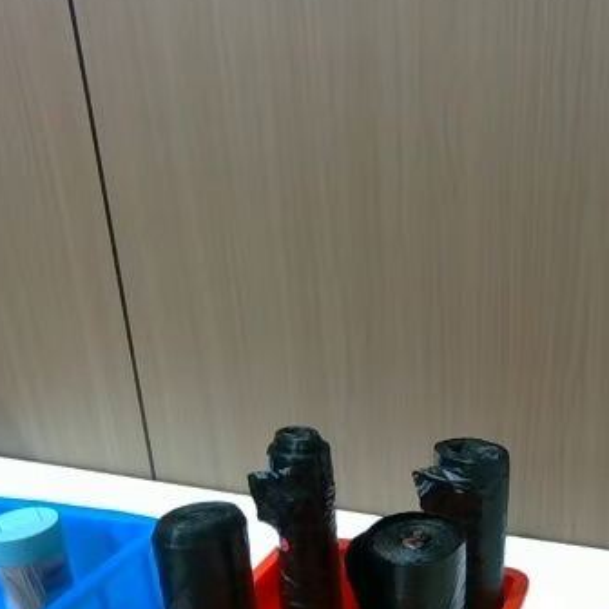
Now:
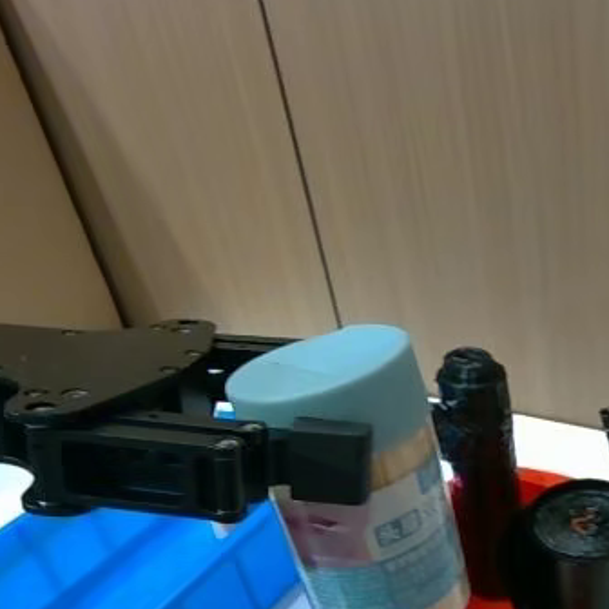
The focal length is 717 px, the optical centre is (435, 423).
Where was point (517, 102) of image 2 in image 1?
[330, 235]
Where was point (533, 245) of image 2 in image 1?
[340, 354]
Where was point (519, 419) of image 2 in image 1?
hidden
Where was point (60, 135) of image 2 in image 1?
out of view
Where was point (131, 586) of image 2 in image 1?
out of view
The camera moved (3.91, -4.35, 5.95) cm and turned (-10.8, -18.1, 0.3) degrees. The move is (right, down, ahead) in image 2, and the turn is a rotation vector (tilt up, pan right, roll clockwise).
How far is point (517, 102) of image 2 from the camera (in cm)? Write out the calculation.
In image 1: (330, 235)
Lens distortion: small
With the camera's turn undone = (330, 235) rotated by (10.8, 18.1, -0.3) degrees = (558, 79)
Parallax in x = 558 - 517 = 41 px
Pixels from centre = 558 - 435 = 123 px
Depth = (focal length · move right - pixels from centre · move ahead) / parallax = (717 · 3.91 - 123 · 5.95) / 41 = (2803.47 - 731.85) / 41 = 2071.62 / 41 = 50.5 cm
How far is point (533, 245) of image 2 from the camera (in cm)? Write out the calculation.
In image 1: (340, 354)
Lens distortion: small
With the camera's turn undone = (340, 354) rotated by (10.8, 18.1, -0.3) degrees = (569, 211)
Parallax in x = 569 - 533 = 36 px
Pixels from centre = 569 - 435 = 134 px
Depth = (focal length · move right - pixels from centre · move ahead) / parallax = (717 · 3.91 - 134 · 5.95) / 36 = (2803.47 - 797.3) / 36 = 2006.17 / 36 = 55.7 cm
